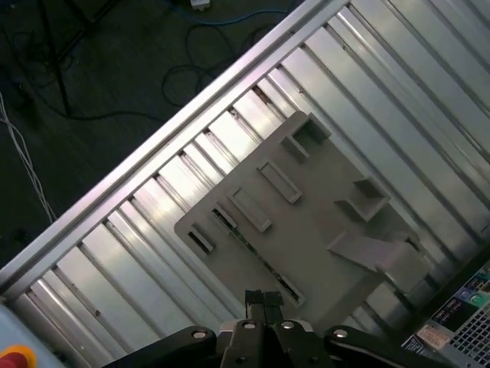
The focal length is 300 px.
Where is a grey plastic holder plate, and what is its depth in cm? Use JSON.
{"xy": [262, 229], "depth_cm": 34.2}
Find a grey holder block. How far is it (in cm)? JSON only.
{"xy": [395, 260], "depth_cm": 21.9}
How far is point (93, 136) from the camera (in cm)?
119.5
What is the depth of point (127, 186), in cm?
35.8
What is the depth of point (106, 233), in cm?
35.4
